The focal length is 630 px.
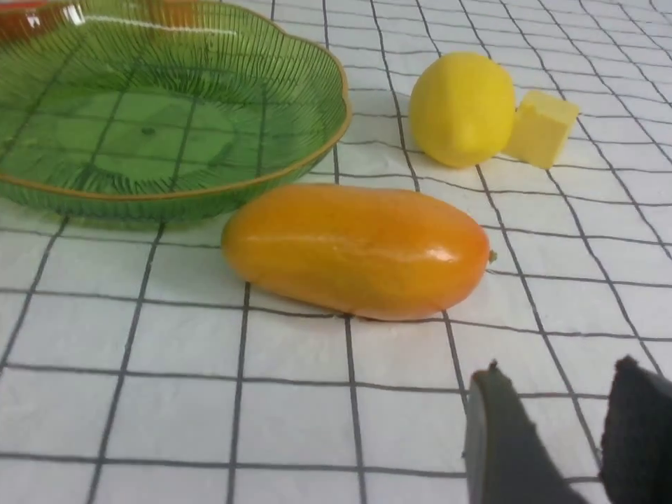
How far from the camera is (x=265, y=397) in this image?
0.256 metres

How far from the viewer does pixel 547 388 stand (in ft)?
0.914

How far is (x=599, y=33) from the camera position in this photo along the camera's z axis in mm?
636

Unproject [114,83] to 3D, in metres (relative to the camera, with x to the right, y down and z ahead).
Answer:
(-0.153, -0.116, 0.436)

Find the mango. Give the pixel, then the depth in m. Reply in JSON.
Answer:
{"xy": [354, 248], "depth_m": 0.266}

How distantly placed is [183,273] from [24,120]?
0.550ft

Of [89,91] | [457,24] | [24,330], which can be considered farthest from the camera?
[457,24]

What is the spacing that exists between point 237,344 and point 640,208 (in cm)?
26.9

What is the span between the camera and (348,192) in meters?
0.284

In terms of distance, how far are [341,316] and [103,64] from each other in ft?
0.904

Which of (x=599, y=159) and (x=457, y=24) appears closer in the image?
(x=599, y=159)

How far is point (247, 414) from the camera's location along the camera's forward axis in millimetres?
249

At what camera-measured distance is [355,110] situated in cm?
45.2

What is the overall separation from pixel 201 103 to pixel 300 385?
24.4cm

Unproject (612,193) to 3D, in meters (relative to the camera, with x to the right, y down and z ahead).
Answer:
(0.173, -0.037, 0.408)

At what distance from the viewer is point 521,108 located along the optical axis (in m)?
0.414

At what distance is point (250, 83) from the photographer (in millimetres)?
450

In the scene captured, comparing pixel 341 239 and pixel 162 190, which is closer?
pixel 341 239
